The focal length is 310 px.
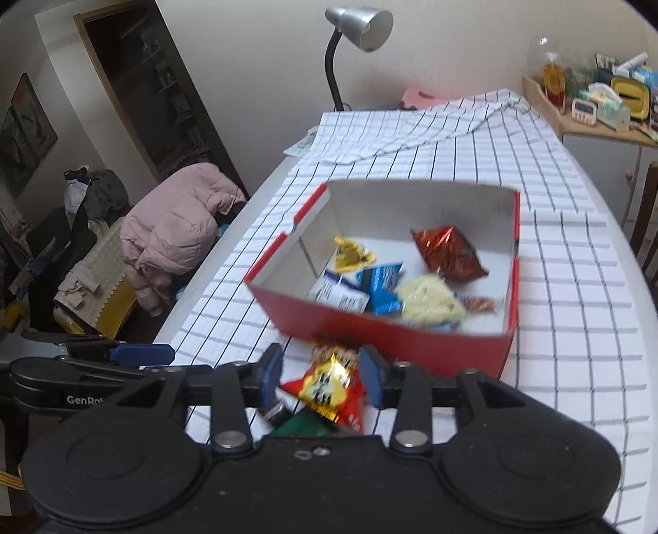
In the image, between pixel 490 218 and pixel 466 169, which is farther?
pixel 466 169

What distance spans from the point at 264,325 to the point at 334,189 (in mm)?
227

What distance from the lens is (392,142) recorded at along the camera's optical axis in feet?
2.36

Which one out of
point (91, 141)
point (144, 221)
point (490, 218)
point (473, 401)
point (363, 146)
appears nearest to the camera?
point (473, 401)

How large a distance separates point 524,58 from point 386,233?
0.89m

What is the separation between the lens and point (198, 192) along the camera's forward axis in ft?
3.63

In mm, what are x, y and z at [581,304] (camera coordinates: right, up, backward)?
(326, -32, -284)

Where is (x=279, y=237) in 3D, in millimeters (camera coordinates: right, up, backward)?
(-55, 54, -382)

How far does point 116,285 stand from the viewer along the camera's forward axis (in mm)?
1607

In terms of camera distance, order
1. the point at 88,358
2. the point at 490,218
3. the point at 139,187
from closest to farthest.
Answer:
the point at 88,358
the point at 490,218
the point at 139,187

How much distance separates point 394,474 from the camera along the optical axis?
4.7cm

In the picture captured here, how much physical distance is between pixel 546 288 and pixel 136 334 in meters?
1.97

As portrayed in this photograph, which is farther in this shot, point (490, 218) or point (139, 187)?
point (139, 187)

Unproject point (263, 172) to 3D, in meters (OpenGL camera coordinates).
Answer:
(-0.279, 0.502, -1.348)

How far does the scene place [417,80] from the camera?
854 mm

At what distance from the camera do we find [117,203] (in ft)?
5.50

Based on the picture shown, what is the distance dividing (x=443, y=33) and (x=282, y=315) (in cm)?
100.8

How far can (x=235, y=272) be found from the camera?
1.797ft

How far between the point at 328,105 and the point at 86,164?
5.970ft

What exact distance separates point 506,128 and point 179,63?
2.75 m

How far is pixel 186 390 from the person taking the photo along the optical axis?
3.28 inches

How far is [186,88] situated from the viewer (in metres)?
2.24

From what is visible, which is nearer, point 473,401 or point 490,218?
point 473,401
